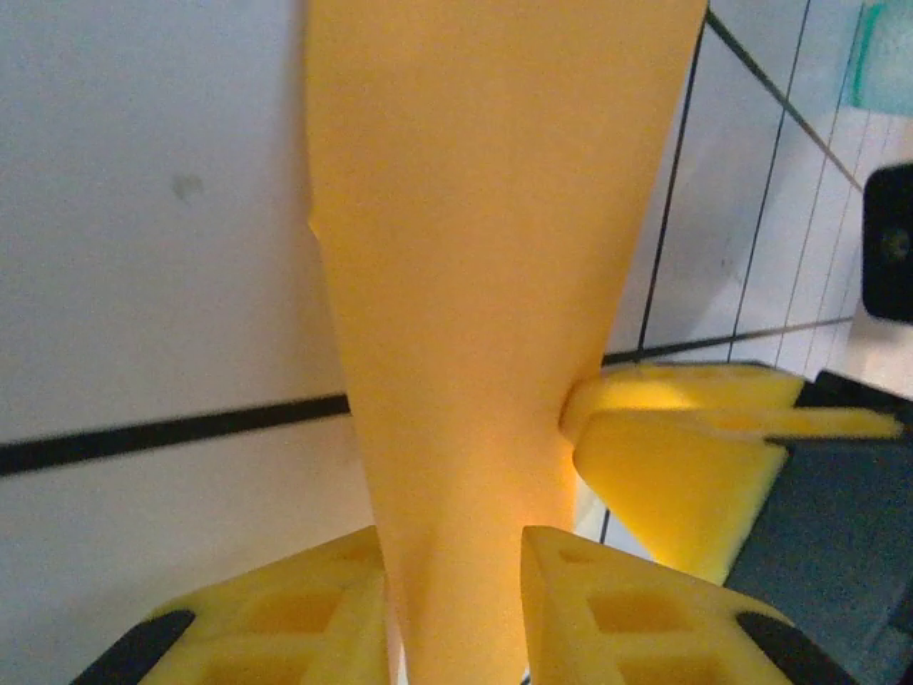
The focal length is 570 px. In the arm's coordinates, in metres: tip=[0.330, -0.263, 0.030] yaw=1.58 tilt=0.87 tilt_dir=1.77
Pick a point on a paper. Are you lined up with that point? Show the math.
Paper: pixel (485, 287)
Going straight down, the gripper lands at: (395, 514)
Gap right in the picture ≈ 0.025 m
Gap up in the picture ≈ 0.039 m
Picture right, in the arm's axes = (cos(yaw), sin(yaw)) = (cos(1.58), sin(1.58)) = (-0.009, 1.000)
Picture up, in the arm's axes = (-sin(yaw), cos(yaw)) = (-1.000, -0.009)
Move = gap right × picture right + gap up × picture up = 0.025 × (-0.009, 1.000) + 0.039 × (-1.000, -0.009) = (-0.039, 0.025) m
New position = tip + move = (0.330, -0.263) + (-0.039, 0.025) = (0.291, -0.238) m
Distance to move = √((-0.039)² + 0.025²) = 0.046 m
Lined up (within 0.02 m)? 0.046 ≥ 0.02, so no
